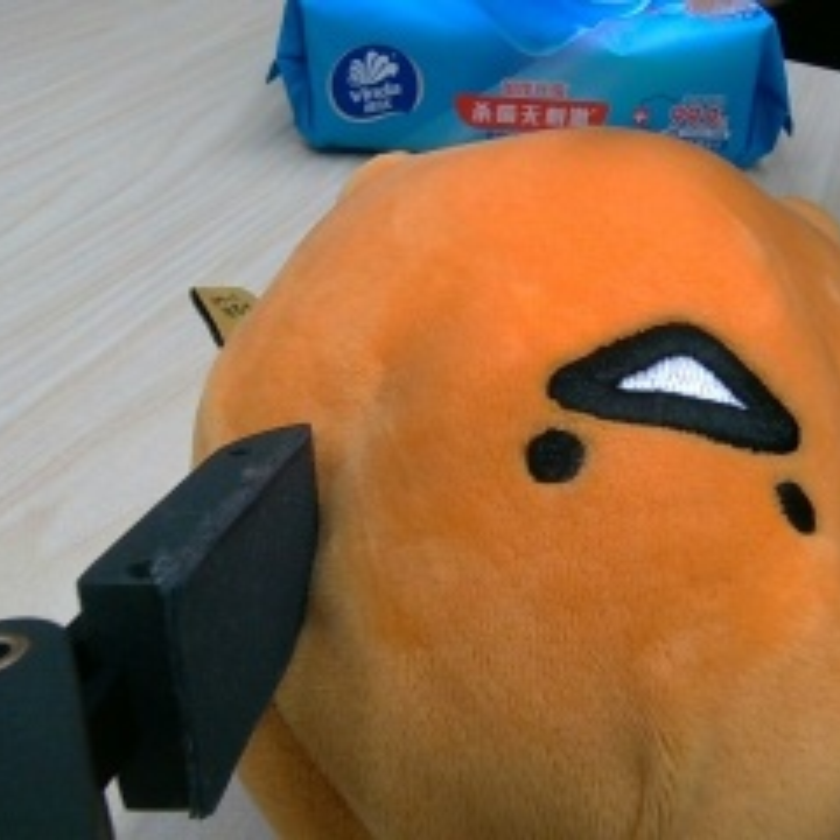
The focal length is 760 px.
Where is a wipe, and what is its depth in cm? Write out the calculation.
Position in the image: (428, 75)
Endpoints: (285, 84), (785, 84)
Size in the image = 785 - 285 = 500 px
Real size ≈ 20.1 cm
Distance = focal length * real size / size in the image = 760 * 20.1 / 500 = 30.6 cm
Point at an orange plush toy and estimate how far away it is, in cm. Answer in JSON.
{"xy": [579, 341], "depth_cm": 8.6}
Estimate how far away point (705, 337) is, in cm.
8.7
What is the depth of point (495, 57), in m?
0.288
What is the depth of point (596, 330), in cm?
8.7
